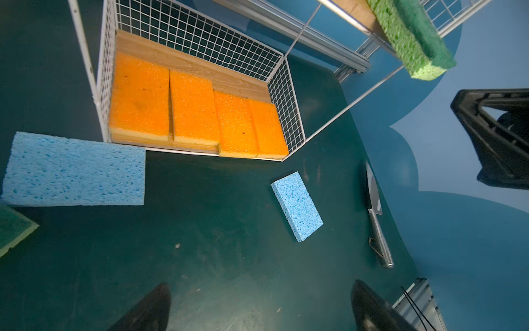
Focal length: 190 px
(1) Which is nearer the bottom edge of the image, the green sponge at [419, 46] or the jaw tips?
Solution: The jaw tips.
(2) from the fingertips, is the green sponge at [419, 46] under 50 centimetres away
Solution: Yep.
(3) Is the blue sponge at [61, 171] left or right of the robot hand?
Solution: Left.
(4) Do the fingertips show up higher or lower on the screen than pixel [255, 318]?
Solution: Higher.
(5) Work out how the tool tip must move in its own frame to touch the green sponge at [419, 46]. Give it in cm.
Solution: Right 12.4 centimetres, then up 10.7 centimetres, then forward 11.0 centimetres.
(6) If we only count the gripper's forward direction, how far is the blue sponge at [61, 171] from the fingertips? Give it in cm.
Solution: 12.1 centimetres.
